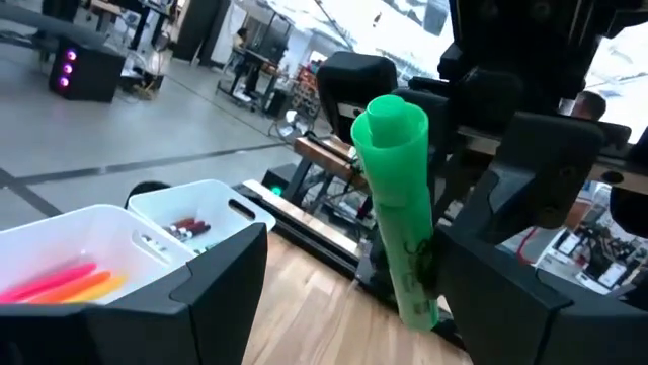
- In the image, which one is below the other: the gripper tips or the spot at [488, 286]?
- the spot at [488, 286]
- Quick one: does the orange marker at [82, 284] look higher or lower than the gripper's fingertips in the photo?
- lower
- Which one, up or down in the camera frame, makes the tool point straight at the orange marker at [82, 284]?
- down
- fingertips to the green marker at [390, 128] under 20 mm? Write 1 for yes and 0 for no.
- 0
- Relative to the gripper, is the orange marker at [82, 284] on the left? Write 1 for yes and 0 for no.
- 1
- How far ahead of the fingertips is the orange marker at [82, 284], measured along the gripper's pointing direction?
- around 192 mm
